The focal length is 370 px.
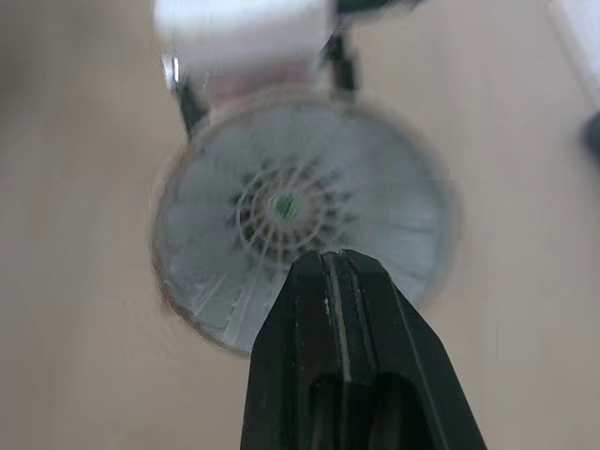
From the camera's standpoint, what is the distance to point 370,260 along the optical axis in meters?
0.082

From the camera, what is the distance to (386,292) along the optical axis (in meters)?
0.070

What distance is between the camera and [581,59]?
1.519 ft

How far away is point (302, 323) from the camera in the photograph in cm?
6.2

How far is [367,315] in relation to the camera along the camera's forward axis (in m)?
0.065

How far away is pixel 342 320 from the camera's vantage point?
64 mm

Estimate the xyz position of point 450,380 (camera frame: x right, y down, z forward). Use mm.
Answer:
(24, 25, 60)

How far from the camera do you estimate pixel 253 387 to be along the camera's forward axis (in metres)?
0.060

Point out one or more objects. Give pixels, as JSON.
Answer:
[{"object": "white shuttlecock", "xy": [292, 207]}]

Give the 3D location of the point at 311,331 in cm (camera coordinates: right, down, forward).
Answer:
(0.2, 1.7, 6.1)

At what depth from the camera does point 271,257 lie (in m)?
0.129
